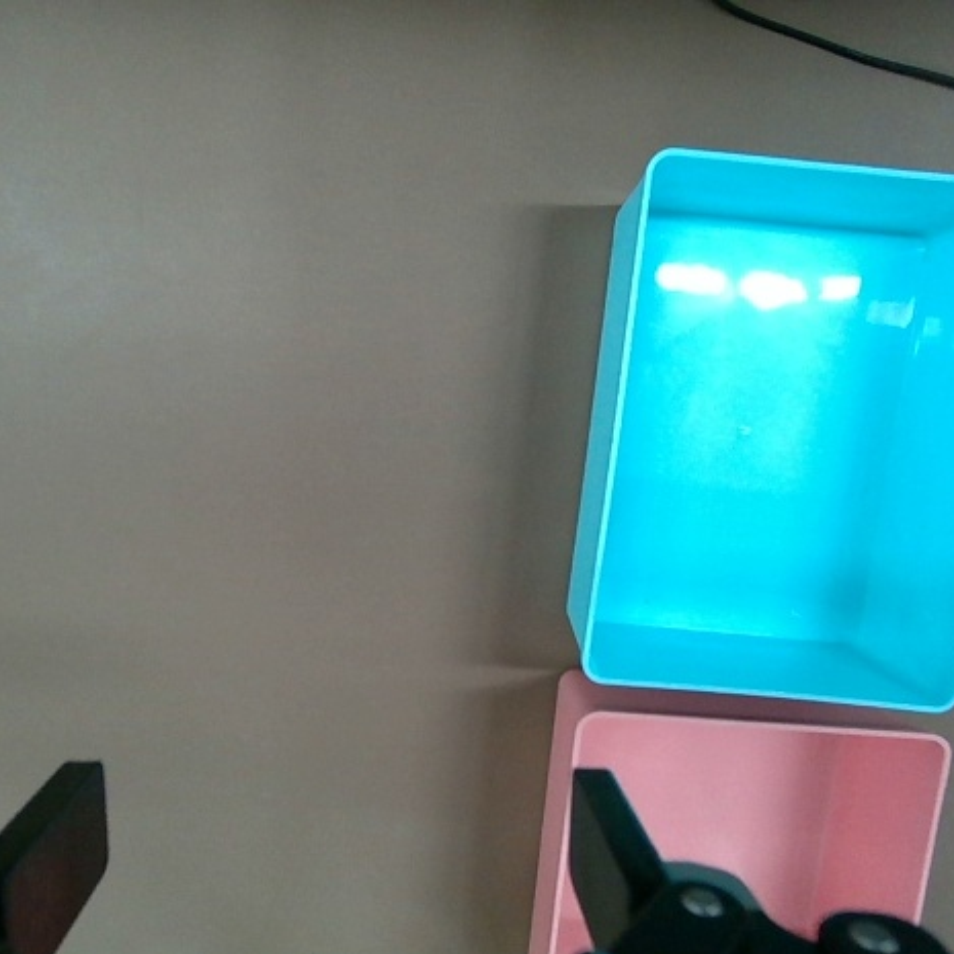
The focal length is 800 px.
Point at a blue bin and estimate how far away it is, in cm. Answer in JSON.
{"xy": [817, 333], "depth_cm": 56.1}
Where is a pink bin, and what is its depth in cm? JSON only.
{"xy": [823, 815], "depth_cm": 60.3}
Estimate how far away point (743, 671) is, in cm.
52.7
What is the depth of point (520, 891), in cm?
61.8
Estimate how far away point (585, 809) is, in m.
0.134
